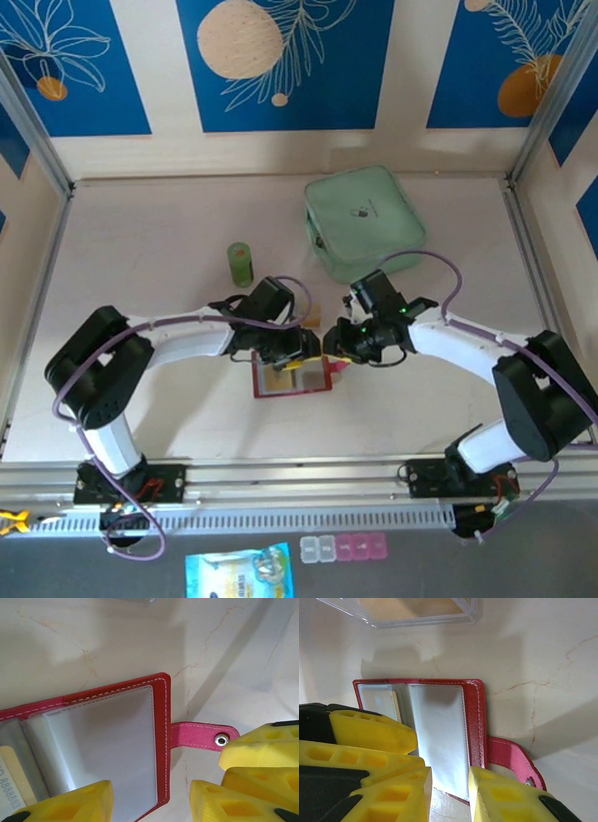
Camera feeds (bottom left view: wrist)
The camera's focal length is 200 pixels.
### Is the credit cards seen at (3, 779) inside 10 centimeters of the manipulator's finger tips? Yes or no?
yes

